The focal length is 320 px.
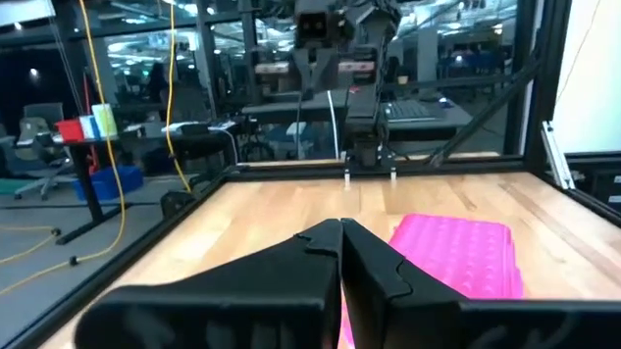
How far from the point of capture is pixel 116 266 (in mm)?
451

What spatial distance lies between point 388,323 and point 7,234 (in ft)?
13.02

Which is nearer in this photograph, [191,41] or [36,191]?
[191,41]

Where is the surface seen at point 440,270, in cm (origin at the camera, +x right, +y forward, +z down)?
(12.2, 29.4, 9.0)

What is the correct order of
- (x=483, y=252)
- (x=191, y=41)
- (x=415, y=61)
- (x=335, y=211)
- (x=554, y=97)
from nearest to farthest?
(x=483, y=252) < (x=335, y=211) < (x=554, y=97) < (x=415, y=61) < (x=191, y=41)

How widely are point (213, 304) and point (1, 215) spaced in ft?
15.32

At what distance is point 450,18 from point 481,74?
2.045 ft

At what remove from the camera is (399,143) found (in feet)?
3.50

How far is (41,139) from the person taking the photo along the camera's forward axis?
2394 mm

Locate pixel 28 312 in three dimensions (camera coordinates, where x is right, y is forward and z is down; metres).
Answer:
(-1.601, 1.788, 0.784)

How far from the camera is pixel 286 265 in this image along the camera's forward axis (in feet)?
0.22

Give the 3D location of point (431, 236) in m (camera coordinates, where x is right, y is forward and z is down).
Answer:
(0.135, 0.353, 0.070)

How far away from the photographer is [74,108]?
3.91m

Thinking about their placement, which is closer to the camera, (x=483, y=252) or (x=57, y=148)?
(x=483, y=252)

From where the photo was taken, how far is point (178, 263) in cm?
46.8

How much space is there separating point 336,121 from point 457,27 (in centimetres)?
268.2

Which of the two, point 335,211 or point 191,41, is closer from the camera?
point 335,211

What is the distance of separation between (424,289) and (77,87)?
14.499ft

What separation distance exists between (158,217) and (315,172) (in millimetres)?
2625

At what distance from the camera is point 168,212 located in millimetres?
668

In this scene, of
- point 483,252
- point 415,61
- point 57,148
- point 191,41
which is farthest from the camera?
point 191,41

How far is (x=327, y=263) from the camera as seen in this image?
0.231ft

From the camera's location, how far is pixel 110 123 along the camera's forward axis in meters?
2.33
